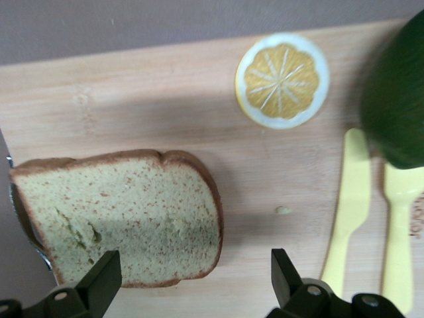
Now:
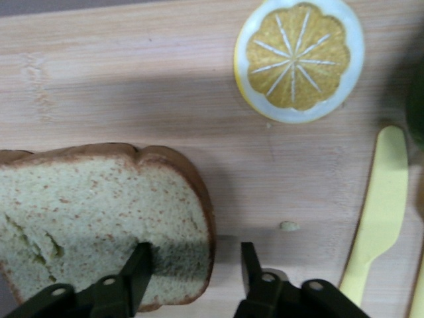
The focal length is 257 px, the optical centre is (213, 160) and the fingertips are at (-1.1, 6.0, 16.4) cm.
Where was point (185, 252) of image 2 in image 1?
[200, 233]
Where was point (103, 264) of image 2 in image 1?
[131, 247]
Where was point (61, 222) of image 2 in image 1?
[100, 212]
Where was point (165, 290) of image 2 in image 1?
[183, 267]
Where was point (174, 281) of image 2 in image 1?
[191, 258]
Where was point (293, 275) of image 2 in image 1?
[289, 252]
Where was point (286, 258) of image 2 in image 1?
[282, 237]
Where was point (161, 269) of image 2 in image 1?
[180, 249]
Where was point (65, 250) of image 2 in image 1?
[102, 236]
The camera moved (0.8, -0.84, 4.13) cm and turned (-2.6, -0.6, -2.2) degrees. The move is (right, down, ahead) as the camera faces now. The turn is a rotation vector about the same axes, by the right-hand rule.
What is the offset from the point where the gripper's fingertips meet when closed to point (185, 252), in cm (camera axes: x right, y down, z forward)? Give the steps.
Match in image 1: (200, 233)
Lens distortion: small
Without the rotation = (200, 233) rotated by (2.6, 0.6, 2.2) degrees = (200, 220)
Disparity in y = 220 - 252 = -32 px
Pixels from centre = 220 - 160 = 60 px
Depth = (focal length · move down - pixels from centre · move ahead) / disparity = (257 · (-0.84) - 60 · 4.13) / (-32) = (-215.88 - 247.8) / (-32) = -463.68 / (-32) = 14.5 cm
Right of the camera = (x - centre x) · depth / focal length = (185 - 213) · 14.5 / 257 = -1.6 cm
Down from the camera = (y - centre y) · depth / focal length = (252 - 160) · 14.5 / 257 = 5.2 cm
From the fingertips = (right, down, depth) - fingertips = (-1.6, 5.2, 14.5) - (-1.1, 6.0, 16.4) = (-0.5, -0.8, -1.9) cm
Between the fingers? yes
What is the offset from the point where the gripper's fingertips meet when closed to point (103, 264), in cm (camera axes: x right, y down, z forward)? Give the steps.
Match in image 1: (131, 247)
Lens distortion: small
Without the rotation = (131, 247) rotated by (2.6, 0.6, 2.2) degrees = (132, 231)
Disparity in y = 231 - 264 = -33 px
Pixels from centre = 231 - 160 = 71 px
Depth = (focal length · move down - pixels from centre · move ahead) / disparity = (257 · (-0.84) - 71 · 4.13) / (-33) = (-215.88 - 293.23) / (-33) = -509.11 / (-33) = 15.4 cm
Right of the camera = (x - centre x) · depth / focal length = (103 - 213) · 15.4 / 257 = -6.6 cm
Down from the camera = (y - centre y) · depth / focal length = (264 - 160) · 15.4 / 257 = 6.2 cm
From the fingertips = (right, down, depth) - fingertips = (-6.6, 6.2, 15.4) - (-1.1, 6.0, 16.4) = (-5.5, 0.2, -1.0) cm
Between the fingers? no
